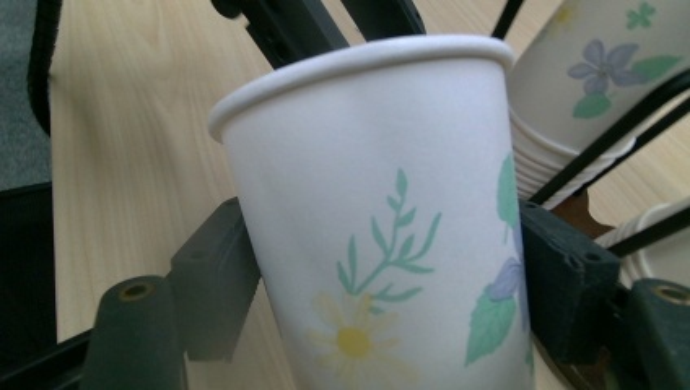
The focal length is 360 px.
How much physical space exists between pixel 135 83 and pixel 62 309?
0.157 m

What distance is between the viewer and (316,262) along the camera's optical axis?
2.46 inches

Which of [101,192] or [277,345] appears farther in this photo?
[101,192]

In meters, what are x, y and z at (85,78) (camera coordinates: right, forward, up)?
(-0.181, 0.246, 0.081)

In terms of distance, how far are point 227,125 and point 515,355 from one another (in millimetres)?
71

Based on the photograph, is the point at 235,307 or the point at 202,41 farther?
the point at 202,41

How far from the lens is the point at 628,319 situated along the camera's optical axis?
0.203 ft

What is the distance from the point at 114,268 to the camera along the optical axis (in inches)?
7.07

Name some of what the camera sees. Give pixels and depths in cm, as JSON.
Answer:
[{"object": "single paper cup", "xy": [383, 220], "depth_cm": 5.9}]

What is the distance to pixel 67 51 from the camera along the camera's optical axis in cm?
25.8

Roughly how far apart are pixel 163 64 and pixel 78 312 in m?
0.182

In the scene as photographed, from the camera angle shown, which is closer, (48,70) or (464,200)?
(464,200)

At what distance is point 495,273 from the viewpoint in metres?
0.065

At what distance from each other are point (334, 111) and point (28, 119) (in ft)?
3.981

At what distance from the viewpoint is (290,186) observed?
0.061 m

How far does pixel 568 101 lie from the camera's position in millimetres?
152

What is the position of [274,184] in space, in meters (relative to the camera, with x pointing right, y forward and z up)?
(-0.012, 0.063, 0.002)

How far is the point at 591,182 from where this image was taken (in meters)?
0.217
